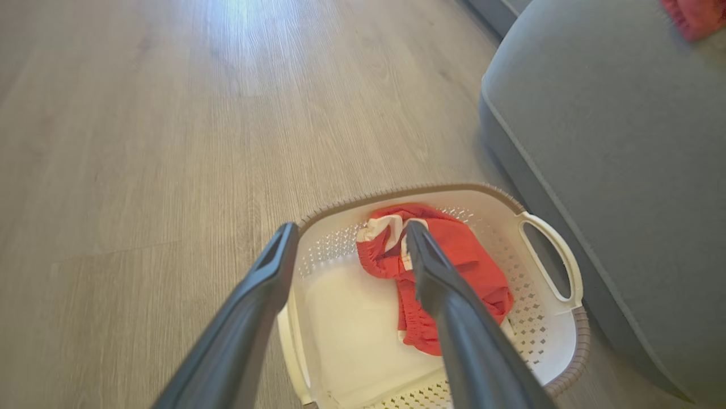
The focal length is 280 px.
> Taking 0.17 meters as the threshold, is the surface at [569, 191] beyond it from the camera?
Yes.
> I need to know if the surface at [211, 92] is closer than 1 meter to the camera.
Yes.
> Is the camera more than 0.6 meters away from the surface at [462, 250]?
No.
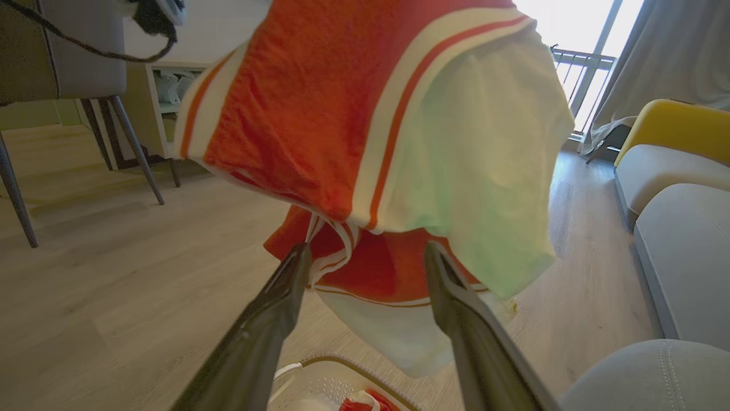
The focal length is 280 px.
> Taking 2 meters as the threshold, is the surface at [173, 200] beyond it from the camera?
No.
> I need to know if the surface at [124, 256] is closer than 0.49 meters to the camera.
No.
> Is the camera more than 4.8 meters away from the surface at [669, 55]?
No.
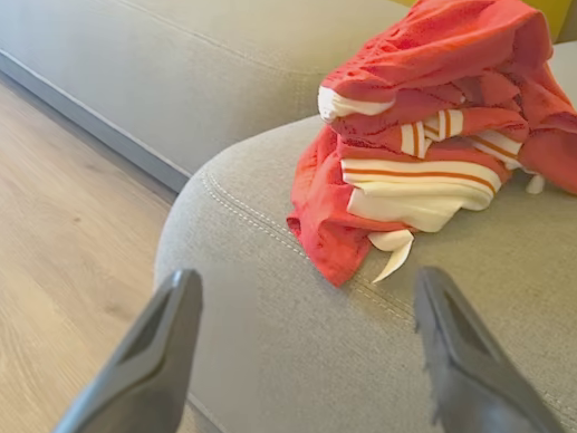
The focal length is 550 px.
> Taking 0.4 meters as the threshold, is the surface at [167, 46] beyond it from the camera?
Yes.
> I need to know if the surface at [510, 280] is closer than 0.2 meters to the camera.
No.
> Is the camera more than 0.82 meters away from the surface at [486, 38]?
No.
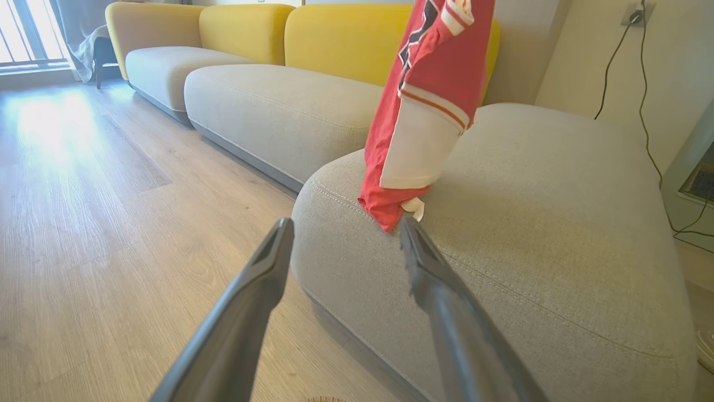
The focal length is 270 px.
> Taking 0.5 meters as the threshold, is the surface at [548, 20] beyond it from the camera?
Yes.
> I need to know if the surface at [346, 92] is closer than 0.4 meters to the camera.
No.
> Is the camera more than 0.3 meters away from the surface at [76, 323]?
Yes.
